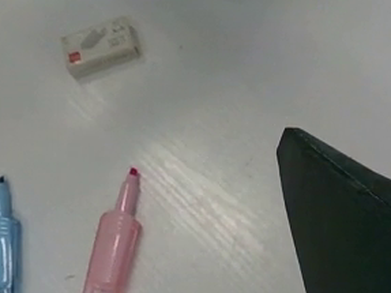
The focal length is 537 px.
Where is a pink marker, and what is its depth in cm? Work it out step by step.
Pixel: (108, 266)
Edge pixels: (92, 255), (131, 265)
Size in pixels = √((131 - 92)² + (265 - 255)²) = 40 px
Real size ≈ 2.6 cm
Depth = focal length × real size / size in pixels = 537 × 2.6 / 40 = 34.9 cm
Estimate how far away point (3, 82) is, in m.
0.431
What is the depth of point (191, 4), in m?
0.417
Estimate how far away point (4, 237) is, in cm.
36.3
